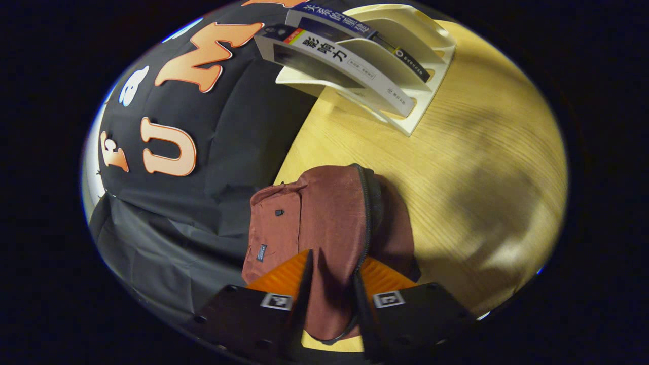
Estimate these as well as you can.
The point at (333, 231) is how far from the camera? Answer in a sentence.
The point at (333, 231) sits about 13.7 cm away.

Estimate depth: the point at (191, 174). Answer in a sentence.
It's roughly 53.8 cm from the lens.

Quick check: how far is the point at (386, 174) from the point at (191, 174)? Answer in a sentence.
I get 74.2 cm.

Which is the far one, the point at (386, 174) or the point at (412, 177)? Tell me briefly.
The point at (386, 174), I'd say.

